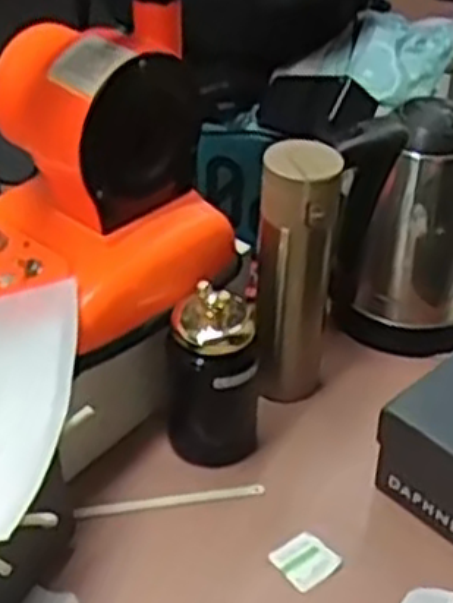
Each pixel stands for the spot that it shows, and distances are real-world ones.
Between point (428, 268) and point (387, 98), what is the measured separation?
17.6 cm

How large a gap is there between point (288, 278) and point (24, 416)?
0.26m

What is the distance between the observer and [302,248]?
78.7 centimetres

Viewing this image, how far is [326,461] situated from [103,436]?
7.55 inches

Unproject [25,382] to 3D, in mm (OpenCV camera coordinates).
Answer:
(-142, 58, 694)

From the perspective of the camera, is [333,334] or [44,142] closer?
[44,142]

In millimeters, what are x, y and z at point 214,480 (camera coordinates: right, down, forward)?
(-10, 153, 815)

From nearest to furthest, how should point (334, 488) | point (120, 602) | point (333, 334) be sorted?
point (120, 602) < point (334, 488) < point (333, 334)

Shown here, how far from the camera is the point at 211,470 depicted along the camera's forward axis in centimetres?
82.4

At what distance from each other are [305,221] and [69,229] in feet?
0.61

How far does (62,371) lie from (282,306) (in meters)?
0.22

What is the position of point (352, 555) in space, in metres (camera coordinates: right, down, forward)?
(0.101, 0.204, 0.755)

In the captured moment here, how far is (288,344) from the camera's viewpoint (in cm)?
85.6

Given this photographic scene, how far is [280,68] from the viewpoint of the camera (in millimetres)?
1033

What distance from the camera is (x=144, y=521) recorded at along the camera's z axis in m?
0.78

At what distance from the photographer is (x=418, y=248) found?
0.98 meters

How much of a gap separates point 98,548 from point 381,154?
0.41 metres

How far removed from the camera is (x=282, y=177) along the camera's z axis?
2.462ft

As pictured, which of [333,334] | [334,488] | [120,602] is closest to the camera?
[120,602]

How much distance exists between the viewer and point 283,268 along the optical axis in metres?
0.80

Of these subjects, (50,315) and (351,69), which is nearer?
(50,315)

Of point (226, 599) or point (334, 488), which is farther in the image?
point (334, 488)

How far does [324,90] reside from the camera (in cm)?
95.2
